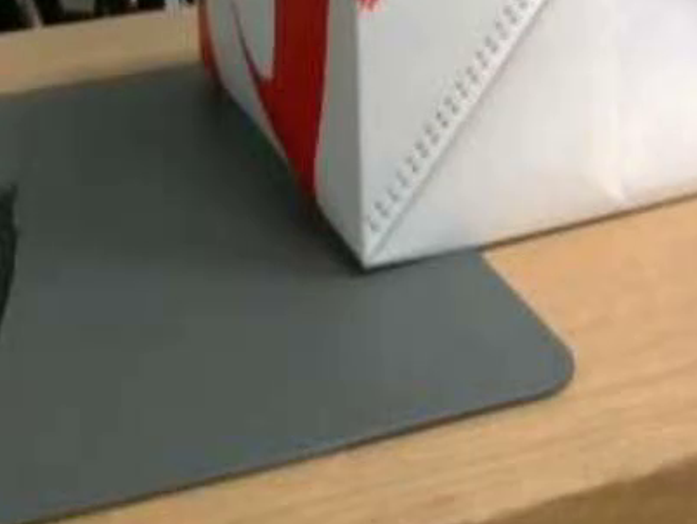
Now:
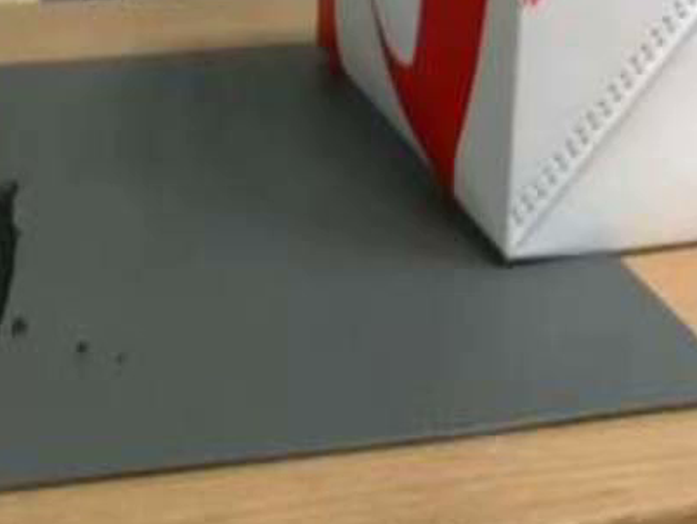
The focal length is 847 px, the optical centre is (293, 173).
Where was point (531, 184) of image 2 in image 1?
[384, 190]
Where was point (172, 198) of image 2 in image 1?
[33, 240]
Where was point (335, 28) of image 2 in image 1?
[212, 47]
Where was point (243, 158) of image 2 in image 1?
[112, 190]
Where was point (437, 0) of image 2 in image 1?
[289, 12]
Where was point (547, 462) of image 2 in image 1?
[384, 478]
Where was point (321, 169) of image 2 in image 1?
[191, 193]
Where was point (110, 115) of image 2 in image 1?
out of view
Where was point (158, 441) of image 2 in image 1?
out of view
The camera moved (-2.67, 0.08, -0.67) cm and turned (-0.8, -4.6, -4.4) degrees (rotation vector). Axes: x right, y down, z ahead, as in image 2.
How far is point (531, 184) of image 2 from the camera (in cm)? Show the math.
In image 1: (384, 190)
Lens distortion: small
Corrected for the turn = (384, 190) rotated by (0.8, 4.6, 4.4) degrees = (452, 188)
Shift in x = 452 - 531 = -79 px
Pixels from centre = 452 - 293 = 159 px
Depth = (focal length * move right - pixels from centre * move ahead) / shift = (847 * (-2.67) - 159 * (-0.67)) / (-79) = (-2261.49 - (-106.53)) / (-79) = -2154.96 / (-79) = 27.3 cm
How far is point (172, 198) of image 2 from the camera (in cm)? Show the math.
In image 1: (33, 240)
Lens distortion: small, but non-square pixels can throw off triangulation
Depth by eye: about 34.3 cm
